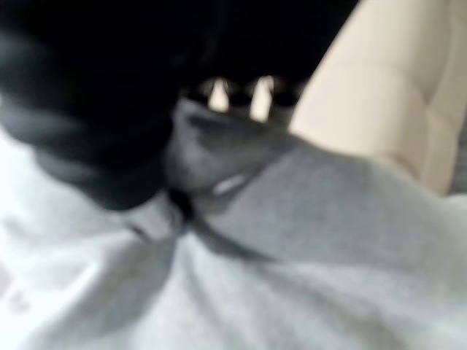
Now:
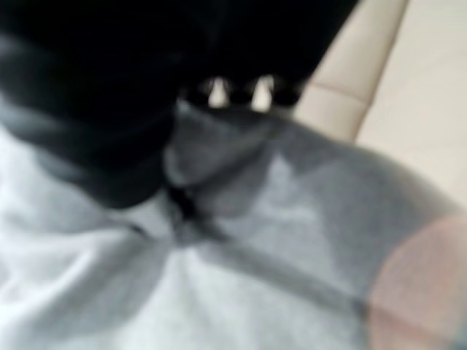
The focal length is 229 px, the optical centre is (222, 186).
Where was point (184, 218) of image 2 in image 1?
[185, 220]
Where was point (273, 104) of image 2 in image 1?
on the gripper
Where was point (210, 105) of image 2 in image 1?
on the gripper
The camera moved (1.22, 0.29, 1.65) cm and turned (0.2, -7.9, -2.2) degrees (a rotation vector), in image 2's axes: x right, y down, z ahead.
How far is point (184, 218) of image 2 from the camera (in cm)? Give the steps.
Same point in image 1: (185, 220)
Lens distortion: small
Corrected for the turn = (185, 220) rotated by (-0.2, 7.9, 2.2) degrees = (216, 220)
Disparity in x = 216 − 184 = 32 px
Pixels from centre = 216 − 222 = -6 px
Depth = (focal length × move right − pixels from centre × move ahead) / disparity = (229 × 1.22 − (-6) × 1.65) / 32 = (279.38 − (-9.9)) / 32 = 289.28 / 32 = 9.0 cm
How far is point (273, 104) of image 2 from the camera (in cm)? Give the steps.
Same point in image 1: it moves with the camera, so can't triangulate
Depth by eye ≈ 10.1 cm
